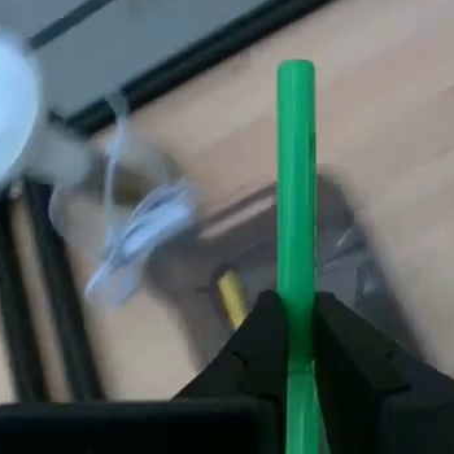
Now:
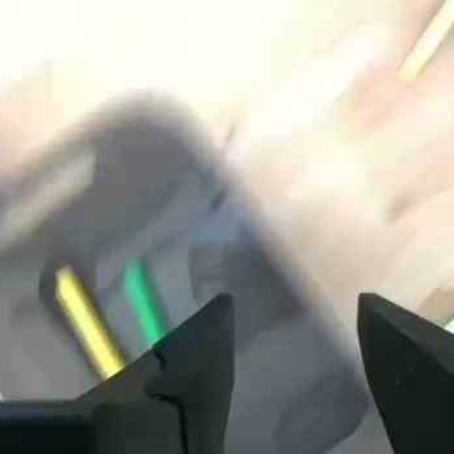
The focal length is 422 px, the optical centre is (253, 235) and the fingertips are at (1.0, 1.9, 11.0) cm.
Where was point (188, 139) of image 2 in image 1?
[344, 189]
